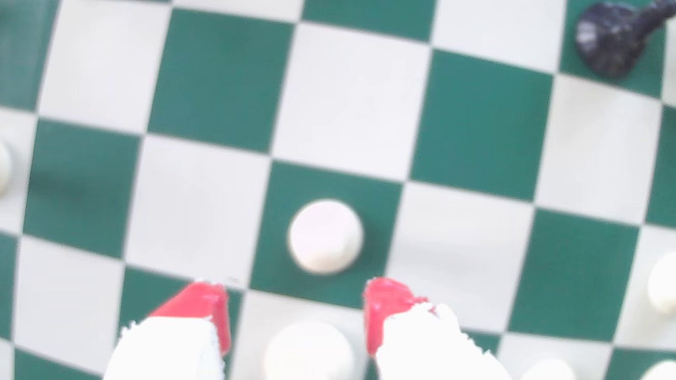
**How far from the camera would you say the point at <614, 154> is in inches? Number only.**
6.7

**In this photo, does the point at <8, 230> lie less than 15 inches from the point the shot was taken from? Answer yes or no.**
Yes

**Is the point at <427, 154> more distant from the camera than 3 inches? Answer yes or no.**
Yes

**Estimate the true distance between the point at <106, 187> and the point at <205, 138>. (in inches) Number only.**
1.3

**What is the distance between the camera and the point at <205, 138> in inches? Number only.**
6.9

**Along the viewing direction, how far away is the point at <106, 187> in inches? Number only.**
6.9

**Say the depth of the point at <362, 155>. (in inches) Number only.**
6.8

